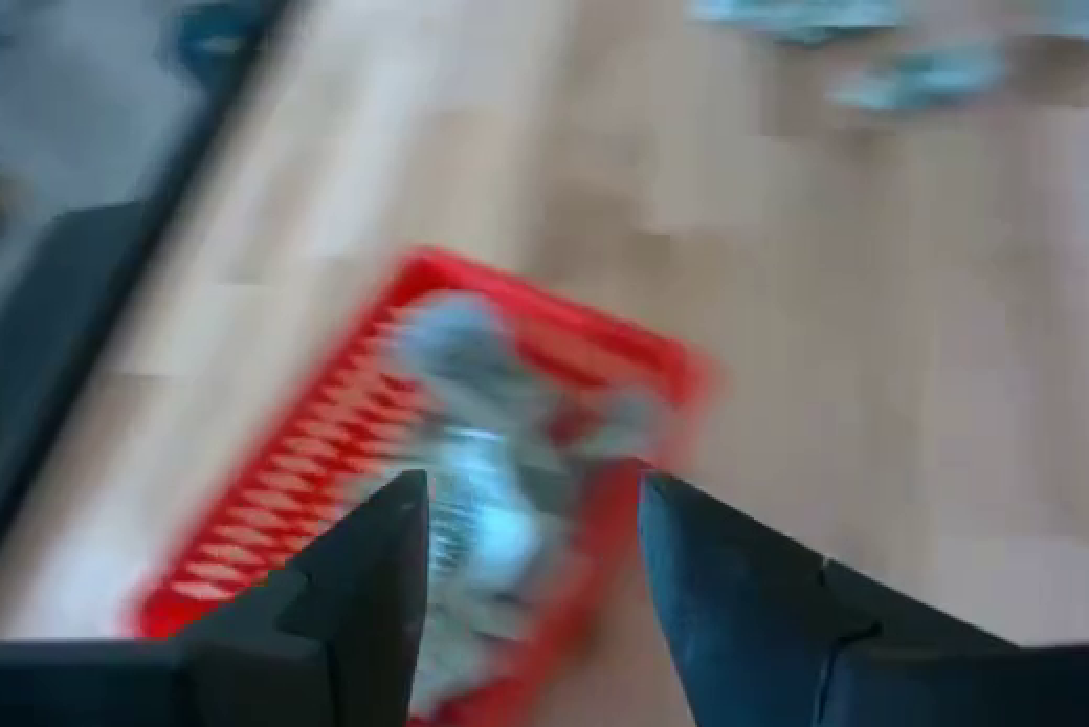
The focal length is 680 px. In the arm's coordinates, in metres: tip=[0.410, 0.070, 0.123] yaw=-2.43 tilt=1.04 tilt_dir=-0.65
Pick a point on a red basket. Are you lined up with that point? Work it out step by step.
Red basket: at (346, 422)
Going straight down, the gripper lands at: (645, 671)
Error right in the picture: about -0.081 m
Error up in the picture: about 0.076 m
Picture right, in the arm's axes = (cos(yaw), sin(yaw)) = (cos(-2.43), sin(-2.43)) = (-0.757, -0.653)
Picture up, in the arm's axes = (-sin(yaw), cos(yaw)) = (0.653, -0.757)
Move = error right * picture right + error up * picture up = -0.081 * (-0.757, -0.653) + 0.076 * (0.653, -0.757) = (0.111, -0.005) m
Target = tip + move = (0.410, 0.070) + (0.111, -0.005) = (0.521, 0.065) m
Length of the move = sqrt(0.111^2 + (-0.005)^2) = 0.111 m
Lined up (within 0.02 m)? 0.111 >= 0.02, so no
